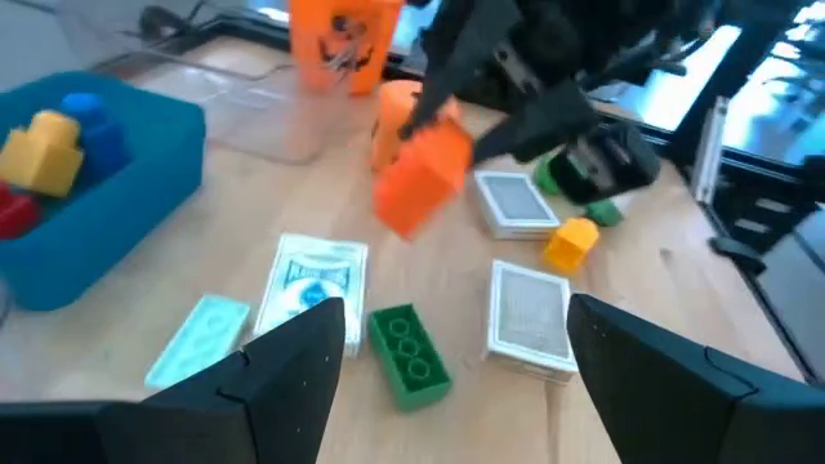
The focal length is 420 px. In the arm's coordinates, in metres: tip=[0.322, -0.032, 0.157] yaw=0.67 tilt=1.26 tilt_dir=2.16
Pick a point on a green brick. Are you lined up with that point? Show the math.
Green brick: pixel (417, 374)
Going straight down, the gripper lands: below the image
Gap right in the image ≈ 0.025 m
Gap up in the image ≈ 0.078 m
Image right, in the arm's axes = (cos(yaw), sin(yaw)) = (cos(0.67), sin(0.67)) = (0.784, 0.621)
Image up, in the arm's axes = (-sin(yaw), cos(yaw)) = (-0.621, 0.784)
Move = gap right × image right + gap up × image up = 0.025 × (0.784, 0.621) + 0.078 × (-0.621, 0.784) = (-0.029, 0.077) m
New position = tip + move = (0.322, -0.032) + (-0.029, 0.077) = (0.293, 0.045) m
Length of the move = √((-0.029)² + 0.077²) = 0.082 m
Lined up (within 0.02 m)? 0.082 ≥ 0.02, so no
